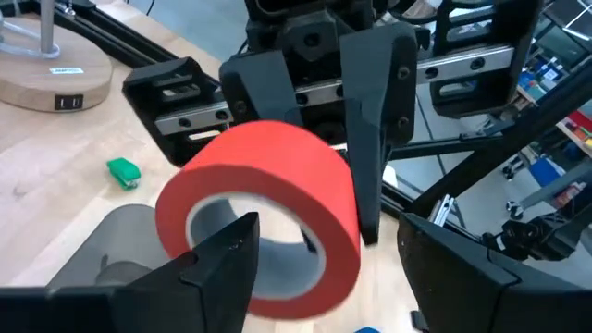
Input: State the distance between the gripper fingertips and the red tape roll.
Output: Around 0.044m to the red tape roll.
